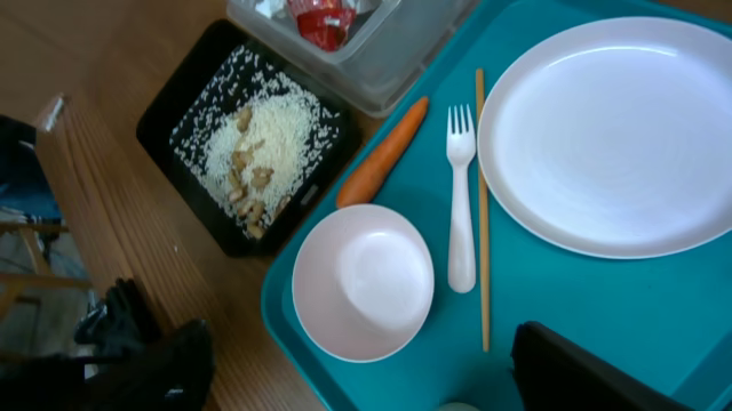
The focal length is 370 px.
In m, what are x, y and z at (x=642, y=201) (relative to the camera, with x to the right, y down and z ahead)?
(0.198, -0.002, 0.259)

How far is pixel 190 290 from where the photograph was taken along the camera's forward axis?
0.420 meters

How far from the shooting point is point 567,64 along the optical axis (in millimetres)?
301

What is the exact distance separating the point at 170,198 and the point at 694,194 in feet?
1.700

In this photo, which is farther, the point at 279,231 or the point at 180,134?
the point at 180,134

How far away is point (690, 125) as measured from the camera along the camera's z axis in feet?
0.850

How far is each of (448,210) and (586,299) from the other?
0.119 meters

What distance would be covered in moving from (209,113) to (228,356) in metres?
0.297

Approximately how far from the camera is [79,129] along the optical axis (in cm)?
60.5

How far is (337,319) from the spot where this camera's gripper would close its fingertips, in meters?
0.230

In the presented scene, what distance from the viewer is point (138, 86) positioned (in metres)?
0.562

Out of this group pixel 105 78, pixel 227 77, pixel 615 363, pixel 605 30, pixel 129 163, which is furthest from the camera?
pixel 105 78

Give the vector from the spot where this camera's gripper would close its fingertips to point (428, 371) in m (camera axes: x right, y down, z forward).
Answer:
(0.052, 0.097, 0.196)

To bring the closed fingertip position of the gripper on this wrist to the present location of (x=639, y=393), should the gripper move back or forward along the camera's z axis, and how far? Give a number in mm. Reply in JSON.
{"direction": "back", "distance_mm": 36}

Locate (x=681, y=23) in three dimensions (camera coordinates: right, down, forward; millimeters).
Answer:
(229, -130, 264)

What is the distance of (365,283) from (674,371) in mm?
220

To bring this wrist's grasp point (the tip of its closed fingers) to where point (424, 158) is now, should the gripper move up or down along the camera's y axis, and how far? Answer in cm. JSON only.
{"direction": "up", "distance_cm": 7.7}

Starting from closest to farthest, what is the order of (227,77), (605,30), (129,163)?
(605,30) < (227,77) < (129,163)

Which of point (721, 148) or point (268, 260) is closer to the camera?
point (721, 148)

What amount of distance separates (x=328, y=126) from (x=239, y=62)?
0.180m

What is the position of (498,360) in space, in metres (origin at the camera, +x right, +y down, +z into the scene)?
(0.101, 0.116, 0.273)

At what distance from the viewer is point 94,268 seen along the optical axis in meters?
0.497

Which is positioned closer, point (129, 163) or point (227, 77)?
point (227, 77)

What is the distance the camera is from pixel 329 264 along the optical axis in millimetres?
336

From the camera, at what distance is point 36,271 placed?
1653 mm

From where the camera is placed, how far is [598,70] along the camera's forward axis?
0.292 meters

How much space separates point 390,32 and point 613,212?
0.218m
